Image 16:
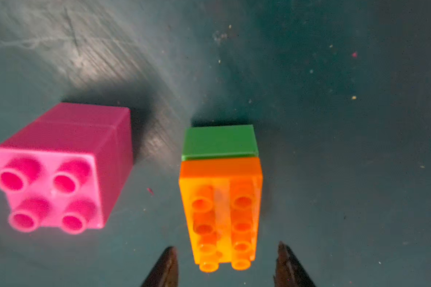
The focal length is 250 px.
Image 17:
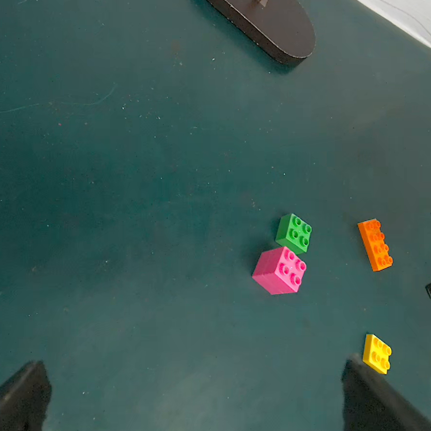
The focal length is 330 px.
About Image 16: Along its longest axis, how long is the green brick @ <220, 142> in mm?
33
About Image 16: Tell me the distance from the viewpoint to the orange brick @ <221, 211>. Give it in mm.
104
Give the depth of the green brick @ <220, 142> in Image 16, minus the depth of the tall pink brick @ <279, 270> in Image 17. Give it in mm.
-203
